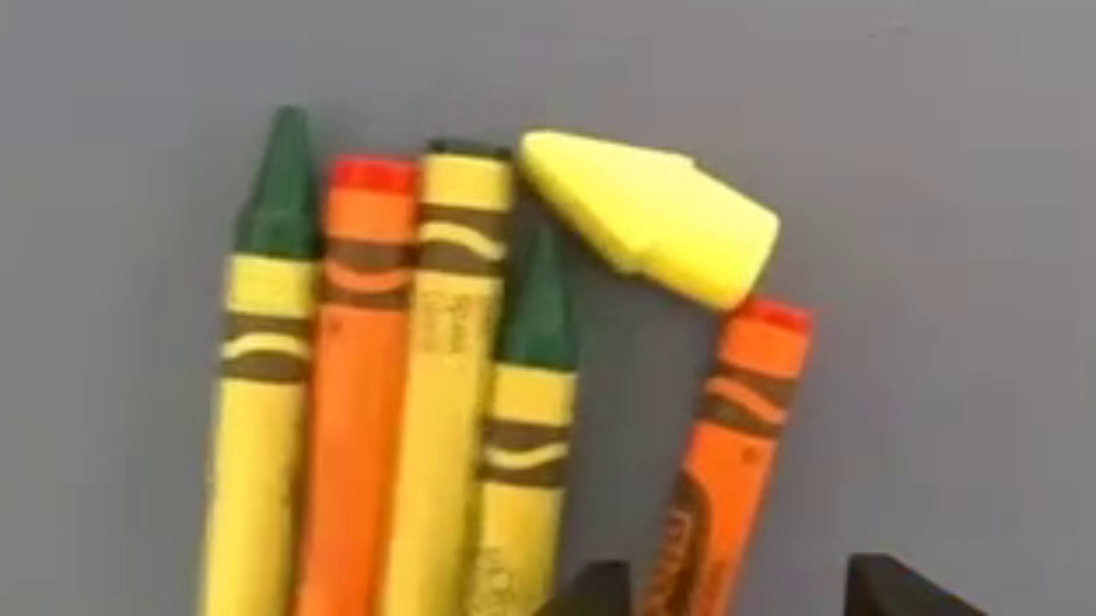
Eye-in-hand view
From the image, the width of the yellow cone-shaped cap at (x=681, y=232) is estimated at 1 cm.
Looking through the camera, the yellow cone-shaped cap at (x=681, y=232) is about 11 cm away.
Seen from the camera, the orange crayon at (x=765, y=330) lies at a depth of 12 cm.
